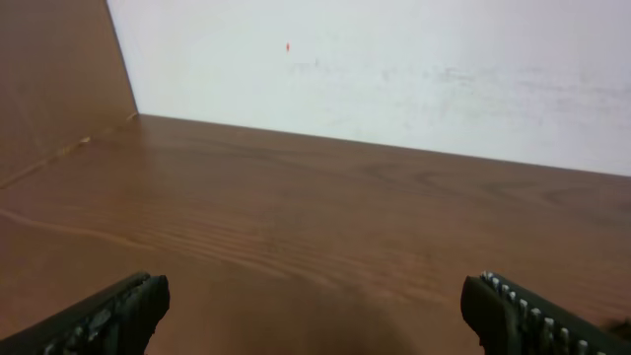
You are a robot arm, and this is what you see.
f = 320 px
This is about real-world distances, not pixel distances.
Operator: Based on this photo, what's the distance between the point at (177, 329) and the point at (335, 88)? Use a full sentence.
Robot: The point at (177, 329) and the point at (335, 88) sit about 44.9 centimeters from each other.
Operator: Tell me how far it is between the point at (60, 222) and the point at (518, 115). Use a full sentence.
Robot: The distance from the point at (60, 222) to the point at (518, 115) is 70.8 centimeters.
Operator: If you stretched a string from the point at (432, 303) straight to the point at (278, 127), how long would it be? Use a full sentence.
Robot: In the real scene, the point at (432, 303) and the point at (278, 127) are separated by 44.4 centimeters, point to point.
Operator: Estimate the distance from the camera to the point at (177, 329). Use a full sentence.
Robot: The distance between the lens and the point at (177, 329) is 29.8 centimeters.
